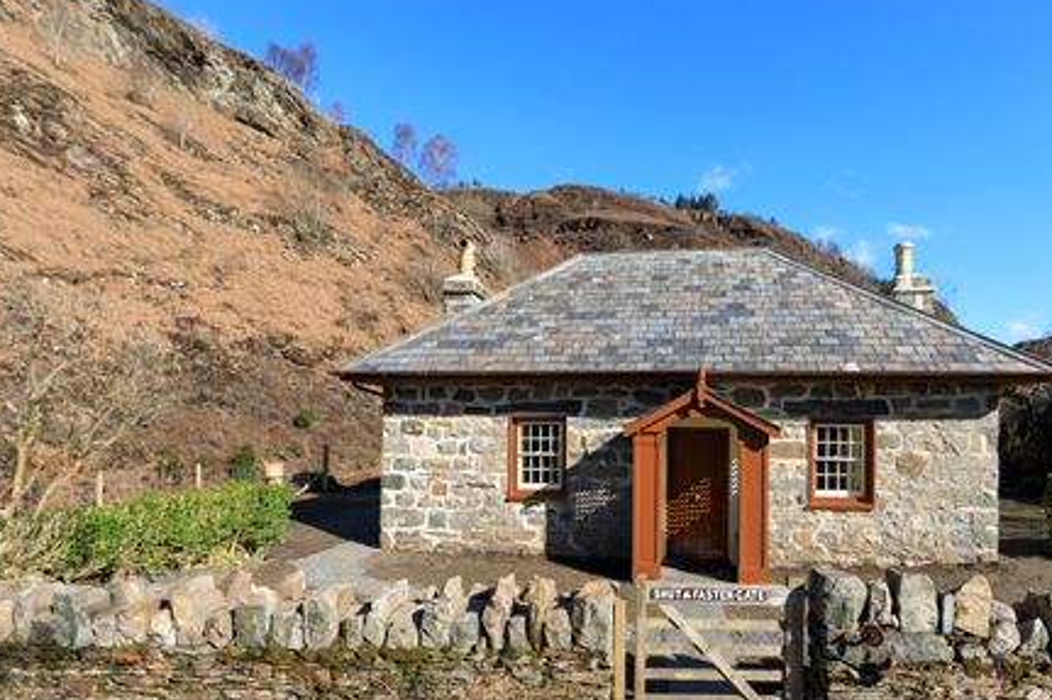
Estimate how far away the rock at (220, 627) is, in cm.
480.9
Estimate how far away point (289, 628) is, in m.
4.781
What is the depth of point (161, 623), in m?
4.836
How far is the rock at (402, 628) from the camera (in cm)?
475.8
